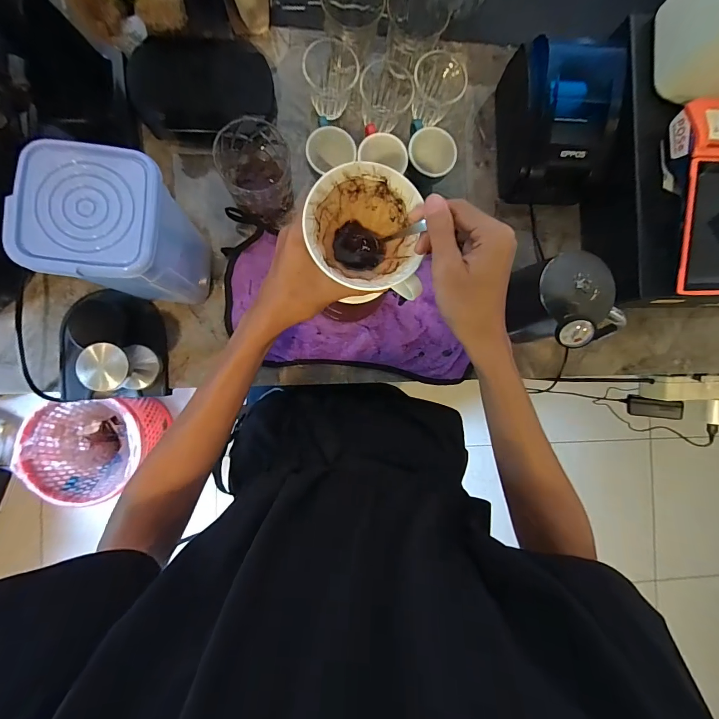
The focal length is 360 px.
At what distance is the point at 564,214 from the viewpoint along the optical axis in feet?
1.798

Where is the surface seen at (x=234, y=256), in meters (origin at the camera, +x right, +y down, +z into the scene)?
(-0.168, -0.139, 0.482)

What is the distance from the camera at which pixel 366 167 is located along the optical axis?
0.323 m

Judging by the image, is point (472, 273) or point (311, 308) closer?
point (472, 273)

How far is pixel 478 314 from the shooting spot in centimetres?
27.7

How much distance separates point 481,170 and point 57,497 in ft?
4.479

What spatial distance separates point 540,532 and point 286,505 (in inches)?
9.17

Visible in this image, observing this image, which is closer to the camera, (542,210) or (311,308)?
(311,308)

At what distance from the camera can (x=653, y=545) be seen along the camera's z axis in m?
1.592

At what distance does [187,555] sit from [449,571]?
191 millimetres

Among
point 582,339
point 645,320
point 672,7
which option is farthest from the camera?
point 645,320

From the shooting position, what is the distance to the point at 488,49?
53.3 centimetres

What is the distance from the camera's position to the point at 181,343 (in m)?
0.478

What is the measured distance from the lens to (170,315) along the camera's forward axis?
1.558ft

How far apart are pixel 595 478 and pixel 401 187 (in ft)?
6.446

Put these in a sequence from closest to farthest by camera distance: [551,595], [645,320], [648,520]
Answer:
[551,595] < [645,320] < [648,520]

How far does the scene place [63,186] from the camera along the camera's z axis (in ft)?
0.937

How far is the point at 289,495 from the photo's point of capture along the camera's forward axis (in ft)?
0.967

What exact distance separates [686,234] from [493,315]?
13.13 inches

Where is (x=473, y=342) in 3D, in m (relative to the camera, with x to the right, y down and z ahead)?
(0.091, -0.013, 0.288)

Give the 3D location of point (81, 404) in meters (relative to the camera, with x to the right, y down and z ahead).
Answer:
(-0.889, 0.144, 1.145)

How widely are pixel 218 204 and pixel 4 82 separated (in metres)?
0.219

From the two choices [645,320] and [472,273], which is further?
[645,320]
